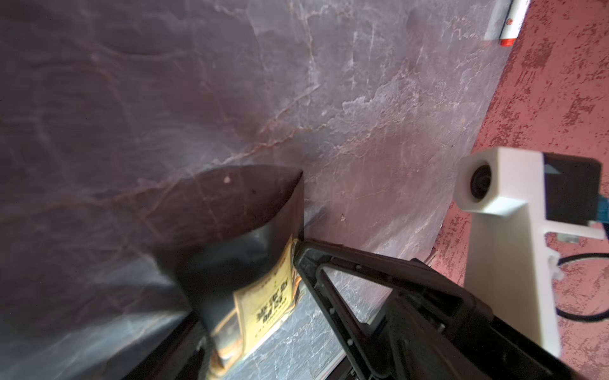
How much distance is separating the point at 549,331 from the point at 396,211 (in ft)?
0.476

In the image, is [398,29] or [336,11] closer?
[336,11]

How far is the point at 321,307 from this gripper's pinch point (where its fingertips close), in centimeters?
2.5

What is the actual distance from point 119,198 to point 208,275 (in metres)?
0.041

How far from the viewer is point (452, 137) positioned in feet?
0.914

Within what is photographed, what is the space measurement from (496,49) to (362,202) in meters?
0.299

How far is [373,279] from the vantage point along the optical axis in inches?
4.42

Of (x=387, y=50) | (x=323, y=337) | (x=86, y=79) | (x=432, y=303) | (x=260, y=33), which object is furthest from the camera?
(x=323, y=337)

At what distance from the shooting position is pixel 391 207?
0.214 metres

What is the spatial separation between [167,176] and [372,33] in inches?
4.47

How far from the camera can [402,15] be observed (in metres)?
0.122

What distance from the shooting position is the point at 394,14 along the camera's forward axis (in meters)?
0.116

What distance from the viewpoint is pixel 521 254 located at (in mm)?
98

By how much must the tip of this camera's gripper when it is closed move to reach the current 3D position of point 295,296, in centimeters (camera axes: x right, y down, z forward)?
(-0.4, 1.6, 4.4)

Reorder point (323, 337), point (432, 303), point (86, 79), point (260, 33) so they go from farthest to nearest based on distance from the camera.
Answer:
point (323, 337), point (432, 303), point (260, 33), point (86, 79)

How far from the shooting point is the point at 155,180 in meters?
0.065

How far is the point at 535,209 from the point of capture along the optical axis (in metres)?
0.096

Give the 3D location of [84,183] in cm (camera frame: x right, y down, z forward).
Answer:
(-5.6, -0.1, 5.5)

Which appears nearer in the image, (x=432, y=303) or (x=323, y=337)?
(x=432, y=303)

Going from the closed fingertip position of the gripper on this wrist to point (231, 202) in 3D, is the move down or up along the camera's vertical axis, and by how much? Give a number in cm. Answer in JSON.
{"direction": "up", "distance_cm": 4.5}

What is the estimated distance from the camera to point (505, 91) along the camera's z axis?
40.1 cm

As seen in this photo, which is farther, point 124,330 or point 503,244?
point 503,244

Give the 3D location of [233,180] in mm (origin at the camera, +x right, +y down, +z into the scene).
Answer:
(-27, -3, 84)

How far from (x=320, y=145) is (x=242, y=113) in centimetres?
4.6

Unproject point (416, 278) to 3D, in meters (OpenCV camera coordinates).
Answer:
(0.056, 0.041, 0.104)

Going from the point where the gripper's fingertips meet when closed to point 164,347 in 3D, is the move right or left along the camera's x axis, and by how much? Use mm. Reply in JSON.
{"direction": "left", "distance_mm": 43}

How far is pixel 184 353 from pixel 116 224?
4.6cm
